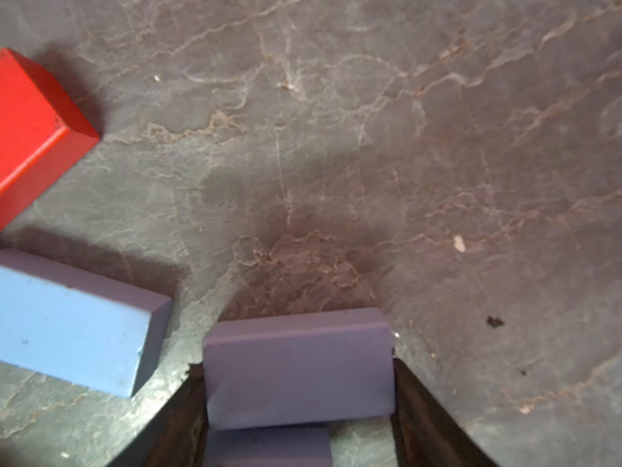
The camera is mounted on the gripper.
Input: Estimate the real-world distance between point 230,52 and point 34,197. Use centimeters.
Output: Around 8.3 centimeters.
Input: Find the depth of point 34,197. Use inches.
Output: Around 3.4 inches.
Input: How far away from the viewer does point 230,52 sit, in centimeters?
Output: Around 9.0 centimeters.
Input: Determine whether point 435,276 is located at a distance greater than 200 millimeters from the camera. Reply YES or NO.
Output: NO.
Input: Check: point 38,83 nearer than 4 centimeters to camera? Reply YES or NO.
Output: NO.
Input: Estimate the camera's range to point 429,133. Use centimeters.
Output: Around 9.6 centimeters.
